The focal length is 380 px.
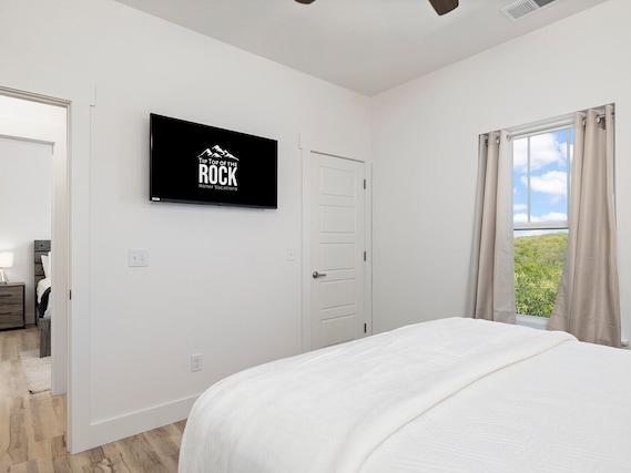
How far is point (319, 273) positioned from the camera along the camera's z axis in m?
3.56

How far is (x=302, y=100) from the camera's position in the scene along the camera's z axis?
3447mm

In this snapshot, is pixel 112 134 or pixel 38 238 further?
pixel 38 238

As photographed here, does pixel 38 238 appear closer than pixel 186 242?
No

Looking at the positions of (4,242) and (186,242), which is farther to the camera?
(4,242)

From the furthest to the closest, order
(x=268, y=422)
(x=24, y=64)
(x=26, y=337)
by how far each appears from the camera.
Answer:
(x=26, y=337), (x=24, y=64), (x=268, y=422)

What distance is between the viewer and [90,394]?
7.73 feet

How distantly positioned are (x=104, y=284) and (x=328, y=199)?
1.99m

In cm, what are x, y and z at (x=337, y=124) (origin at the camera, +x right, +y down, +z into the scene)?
(22, -108, 371)

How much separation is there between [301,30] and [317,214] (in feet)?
4.94

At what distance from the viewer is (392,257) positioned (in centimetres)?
374

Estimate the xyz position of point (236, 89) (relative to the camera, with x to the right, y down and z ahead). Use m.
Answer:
(-0.62, -1.16, 3.04)

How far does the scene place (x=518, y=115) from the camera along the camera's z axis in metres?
2.83

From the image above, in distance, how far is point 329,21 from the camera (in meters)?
2.64

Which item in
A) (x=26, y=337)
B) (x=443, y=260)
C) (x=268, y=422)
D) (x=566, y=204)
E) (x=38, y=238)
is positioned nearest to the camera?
(x=268, y=422)

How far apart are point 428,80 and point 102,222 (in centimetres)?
287

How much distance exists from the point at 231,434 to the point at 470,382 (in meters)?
0.74

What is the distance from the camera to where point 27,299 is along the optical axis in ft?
18.8

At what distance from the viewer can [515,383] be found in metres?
1.22

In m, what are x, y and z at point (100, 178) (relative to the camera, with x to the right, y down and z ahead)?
(-1.33, -0.36, 2.42)

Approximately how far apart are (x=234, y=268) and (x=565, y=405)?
2.35 metres

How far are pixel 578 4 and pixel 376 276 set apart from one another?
2636mm

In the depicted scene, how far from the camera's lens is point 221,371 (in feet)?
9.52
